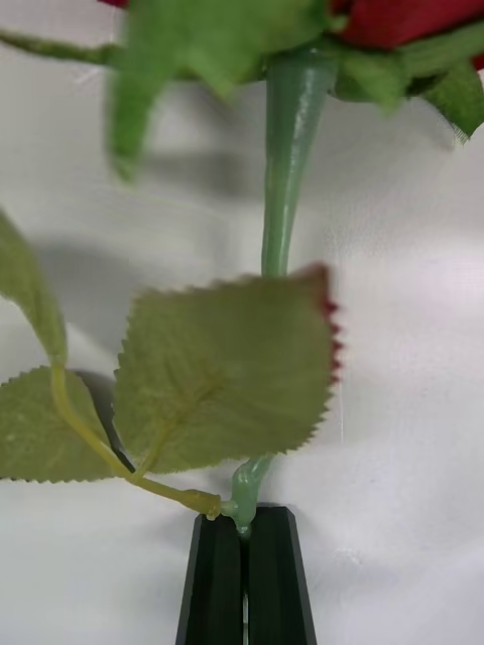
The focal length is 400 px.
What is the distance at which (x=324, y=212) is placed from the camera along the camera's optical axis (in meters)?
0.082

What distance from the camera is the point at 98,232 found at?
3.29 inches

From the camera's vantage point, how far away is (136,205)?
0.272ft

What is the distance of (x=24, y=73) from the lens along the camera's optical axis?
0.254ft

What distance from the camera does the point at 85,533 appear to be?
105mm

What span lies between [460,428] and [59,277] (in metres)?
0.099

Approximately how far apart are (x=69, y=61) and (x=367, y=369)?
0.293 feet

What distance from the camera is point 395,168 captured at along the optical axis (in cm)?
8.0

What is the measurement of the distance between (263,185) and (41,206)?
0.047 meters

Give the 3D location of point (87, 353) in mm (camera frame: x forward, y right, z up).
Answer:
(90, -34, -7)

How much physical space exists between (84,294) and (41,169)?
27 millimetres

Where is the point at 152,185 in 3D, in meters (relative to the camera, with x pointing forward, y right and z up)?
(0.082, -0.017, 0.029)

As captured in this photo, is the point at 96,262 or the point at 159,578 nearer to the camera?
the point at 96,262

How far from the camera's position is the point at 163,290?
0.285 feet

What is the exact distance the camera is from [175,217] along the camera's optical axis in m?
0.084

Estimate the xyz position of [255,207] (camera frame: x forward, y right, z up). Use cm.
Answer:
(8.3, 0.4, 2.4)

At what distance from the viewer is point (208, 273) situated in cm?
8.6

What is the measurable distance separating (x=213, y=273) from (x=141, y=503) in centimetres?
6.2

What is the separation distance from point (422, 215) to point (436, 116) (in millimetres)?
19

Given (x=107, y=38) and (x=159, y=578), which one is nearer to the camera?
(x=107, y=38)

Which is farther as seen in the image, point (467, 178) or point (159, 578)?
point (159, 578)
